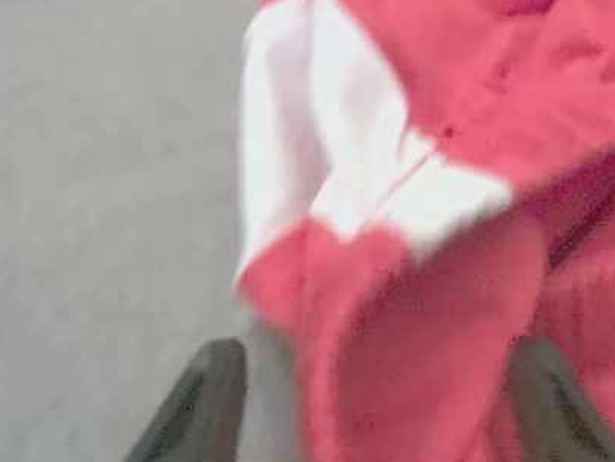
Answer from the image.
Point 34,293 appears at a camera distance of 5.4 inches.
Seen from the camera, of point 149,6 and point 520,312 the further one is point 149,6.
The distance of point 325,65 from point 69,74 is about 3.9 inches.
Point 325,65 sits 4.9 inches from the camera.
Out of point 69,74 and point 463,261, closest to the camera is point 463,261.
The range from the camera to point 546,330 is 4.4 inches.
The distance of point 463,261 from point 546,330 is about 0.7 inches.
